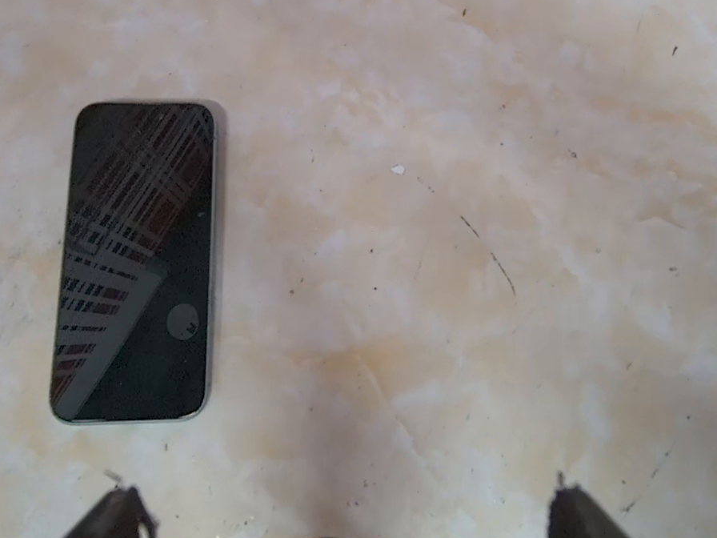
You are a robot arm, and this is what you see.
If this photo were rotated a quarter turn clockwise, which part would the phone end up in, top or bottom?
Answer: Top
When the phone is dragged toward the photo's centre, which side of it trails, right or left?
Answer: Left
